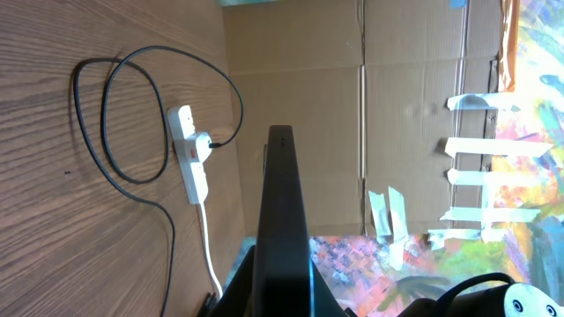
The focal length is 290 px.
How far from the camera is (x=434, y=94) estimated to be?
91.0 cm

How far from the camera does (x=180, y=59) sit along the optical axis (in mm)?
591

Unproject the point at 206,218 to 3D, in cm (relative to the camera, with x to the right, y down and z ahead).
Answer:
(-18.8, 14.6, 70.5)

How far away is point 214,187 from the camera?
774 mm

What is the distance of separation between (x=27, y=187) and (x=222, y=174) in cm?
58.1

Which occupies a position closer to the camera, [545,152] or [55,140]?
[55,140]

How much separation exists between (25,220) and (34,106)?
0.108 meters

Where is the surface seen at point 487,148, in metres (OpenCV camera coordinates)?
(0.680, -0.037, 0.942)

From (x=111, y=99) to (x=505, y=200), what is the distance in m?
1.194

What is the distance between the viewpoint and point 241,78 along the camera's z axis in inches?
36.99

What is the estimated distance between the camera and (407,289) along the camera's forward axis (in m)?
1.125

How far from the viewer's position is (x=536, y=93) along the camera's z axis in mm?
882

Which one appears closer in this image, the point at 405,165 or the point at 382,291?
the point at 405,165

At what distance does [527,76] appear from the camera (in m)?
0.872

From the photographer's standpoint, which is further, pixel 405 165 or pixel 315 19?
pixel 405 165

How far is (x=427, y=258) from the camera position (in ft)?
3.530

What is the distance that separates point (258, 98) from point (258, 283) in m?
0.921
